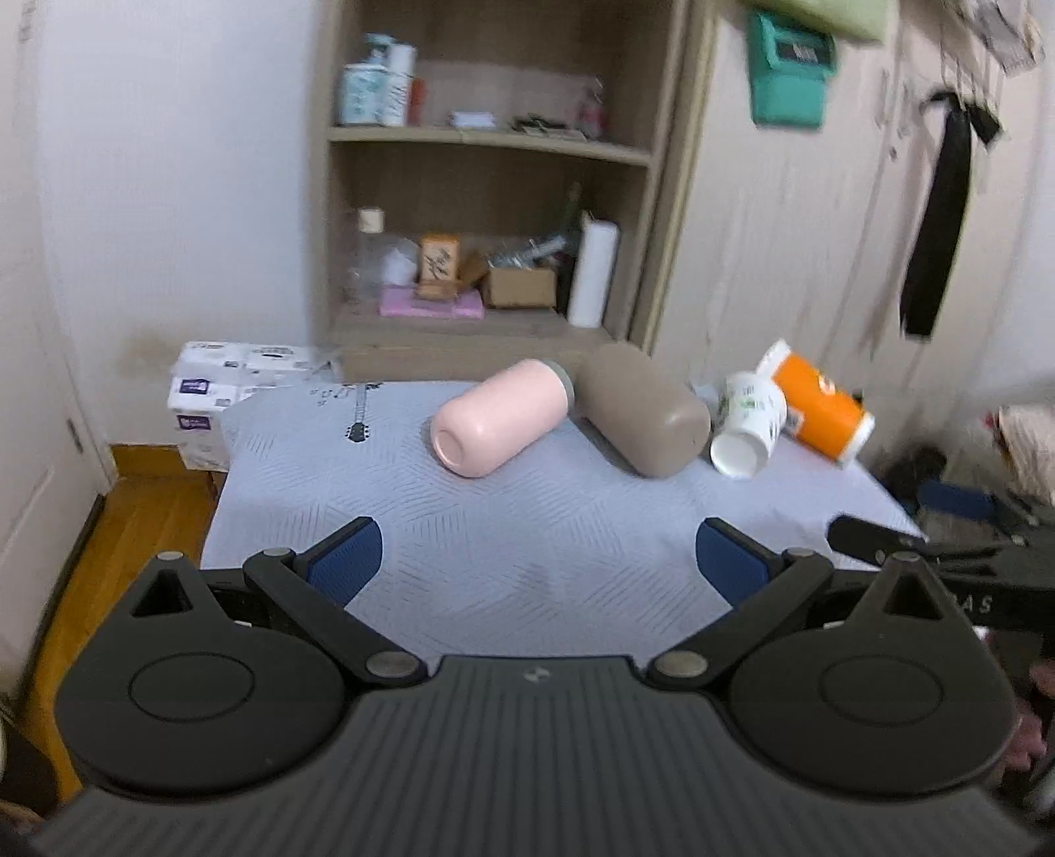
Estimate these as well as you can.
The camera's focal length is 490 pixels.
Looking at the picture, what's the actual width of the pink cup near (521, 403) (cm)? The pink cup near (521, 403): about 5.8 cm.
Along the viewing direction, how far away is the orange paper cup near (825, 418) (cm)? Maybe 42.8 cm.
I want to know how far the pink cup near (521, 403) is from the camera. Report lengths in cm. Roughly 36.3 cm from the viewpoint.
